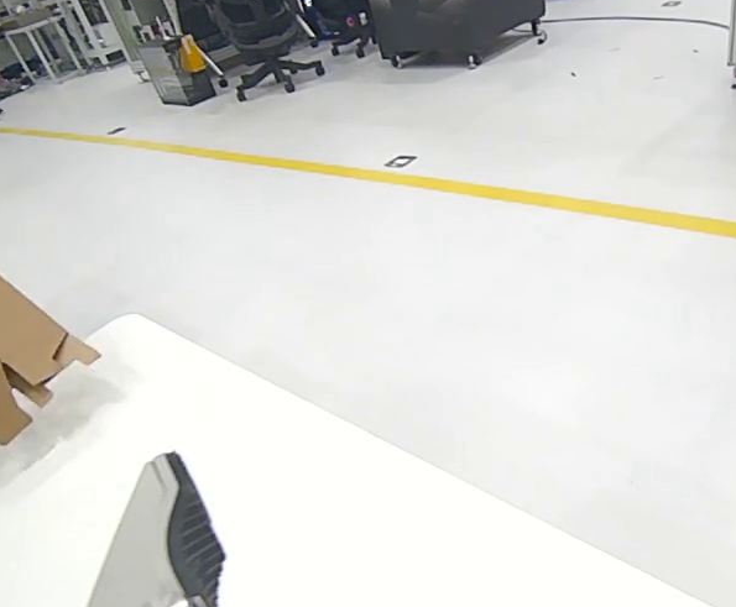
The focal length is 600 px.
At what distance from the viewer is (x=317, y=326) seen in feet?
6.060

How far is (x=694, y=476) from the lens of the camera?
1.033 metres

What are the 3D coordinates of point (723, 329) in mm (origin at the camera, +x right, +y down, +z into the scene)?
(872, 41, 1344)

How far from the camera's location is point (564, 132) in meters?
2.548

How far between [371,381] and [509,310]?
43.3 cm

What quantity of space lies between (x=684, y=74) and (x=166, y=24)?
2.849 meters

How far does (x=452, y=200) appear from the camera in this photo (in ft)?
7.567

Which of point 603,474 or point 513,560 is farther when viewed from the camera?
point 603,474

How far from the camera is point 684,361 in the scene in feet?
4.254

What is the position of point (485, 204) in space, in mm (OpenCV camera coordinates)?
(417, -369, 2210)

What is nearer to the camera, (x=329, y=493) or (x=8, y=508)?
(x=329, y=493)

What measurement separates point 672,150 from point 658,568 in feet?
5.946

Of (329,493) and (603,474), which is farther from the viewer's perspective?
(603,474)

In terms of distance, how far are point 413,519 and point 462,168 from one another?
7.299 ft

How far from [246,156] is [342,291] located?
1.400 meters

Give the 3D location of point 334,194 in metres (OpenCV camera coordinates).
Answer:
(-0.129, -0.438, 2.595)

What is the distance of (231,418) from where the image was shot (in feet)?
2.026

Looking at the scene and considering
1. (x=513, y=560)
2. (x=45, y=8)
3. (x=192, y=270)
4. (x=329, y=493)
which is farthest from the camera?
(x=45, y=8)

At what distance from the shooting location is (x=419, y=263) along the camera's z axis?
199.4 cm

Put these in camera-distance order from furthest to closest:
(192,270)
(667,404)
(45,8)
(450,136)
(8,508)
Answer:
(45,8) → (450,136) → (192,270) → (667,404) → (8,508)

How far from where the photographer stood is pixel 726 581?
0.838m

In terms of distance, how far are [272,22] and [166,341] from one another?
3.226 metres

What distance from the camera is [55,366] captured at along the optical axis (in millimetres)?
681
